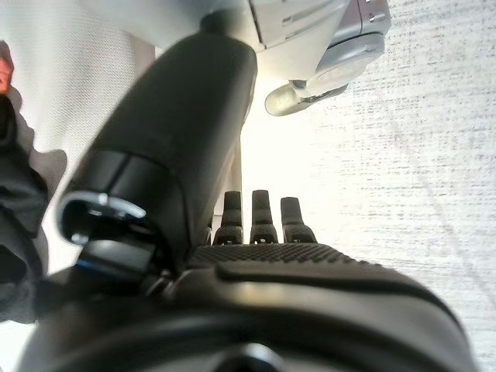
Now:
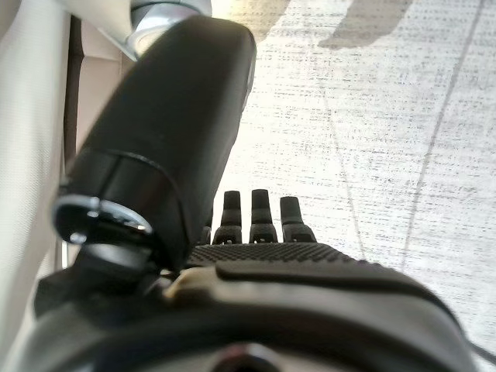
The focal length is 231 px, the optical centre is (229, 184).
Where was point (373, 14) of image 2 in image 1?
out of view
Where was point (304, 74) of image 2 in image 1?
[383, 67]
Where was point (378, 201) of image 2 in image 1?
[486, 181]
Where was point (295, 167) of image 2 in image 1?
[385, 159]
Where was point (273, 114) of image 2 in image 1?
[354, 112]
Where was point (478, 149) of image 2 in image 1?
out of view
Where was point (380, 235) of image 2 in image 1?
[492, 216]
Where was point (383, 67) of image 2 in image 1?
[471, 42]
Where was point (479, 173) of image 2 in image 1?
out of view
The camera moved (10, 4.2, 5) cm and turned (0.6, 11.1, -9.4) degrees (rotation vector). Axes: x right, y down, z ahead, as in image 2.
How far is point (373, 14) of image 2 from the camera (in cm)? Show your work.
Same point in image 1: out of view, so can't triangulate
Depth by eye ≈ 45.6 cm
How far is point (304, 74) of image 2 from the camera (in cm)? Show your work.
Same point in image 1: (383, 67)
Lens distortion: small
With the camera's turn undone = (383, 67) rotated by (-0.6, -11.1, 9.4) degrees = (339, 102)
Parallax in x = 339 - 304 = 35 px
Pixels from centre = 339 - 229 = 110 px
Depth = (focal length × move right - pixels from centre × move ahead) / parallax = (231 × 10 - 110 × 5) / 35 = (2310 - 550) / 35 = 1760 / 35 = 50.3 cm
